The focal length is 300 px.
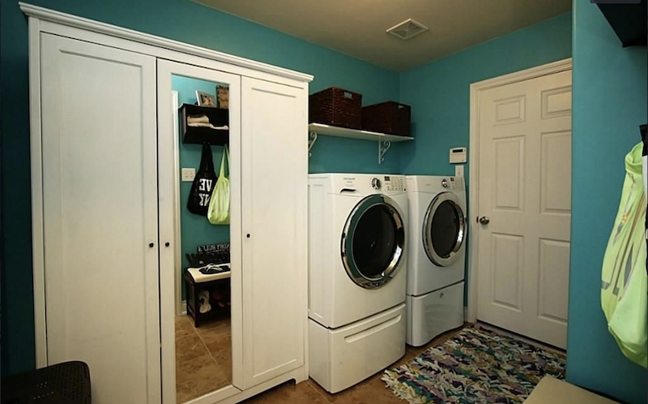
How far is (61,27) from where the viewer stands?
3.88 ft

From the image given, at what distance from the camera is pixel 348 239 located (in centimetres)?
180

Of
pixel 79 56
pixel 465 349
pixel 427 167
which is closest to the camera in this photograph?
pixel 79 56

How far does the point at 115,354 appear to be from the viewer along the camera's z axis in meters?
1.33

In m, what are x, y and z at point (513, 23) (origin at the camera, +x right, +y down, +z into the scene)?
(1.41, -1.32, 2.23)

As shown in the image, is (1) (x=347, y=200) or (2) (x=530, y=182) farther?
(2) (x=530, y=182)

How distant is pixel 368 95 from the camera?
2.94 m

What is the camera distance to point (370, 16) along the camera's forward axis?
210 cm

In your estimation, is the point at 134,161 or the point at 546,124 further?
the point at 546,124

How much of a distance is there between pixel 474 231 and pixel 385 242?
1.06m

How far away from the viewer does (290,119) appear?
179cm

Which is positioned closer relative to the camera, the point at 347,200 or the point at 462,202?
the point at 347,200

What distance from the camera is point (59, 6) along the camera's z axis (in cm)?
155

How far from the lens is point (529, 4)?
1.99 metres

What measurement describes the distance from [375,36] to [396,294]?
6.48 ft

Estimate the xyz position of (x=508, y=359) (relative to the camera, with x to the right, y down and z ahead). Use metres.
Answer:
(1.29, 1.10, 2.11)

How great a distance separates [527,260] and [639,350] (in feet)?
6.88

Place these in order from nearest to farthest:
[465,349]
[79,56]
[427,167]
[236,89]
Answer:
[79,56] → [236,89] → [465,349] → [427,167]

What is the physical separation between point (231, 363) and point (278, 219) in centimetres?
83

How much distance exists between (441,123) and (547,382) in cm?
233

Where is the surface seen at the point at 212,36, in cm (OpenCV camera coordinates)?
(-74, -110, 201)

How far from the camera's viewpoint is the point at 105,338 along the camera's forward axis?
1314 mm

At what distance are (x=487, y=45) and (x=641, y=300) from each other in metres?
2.57
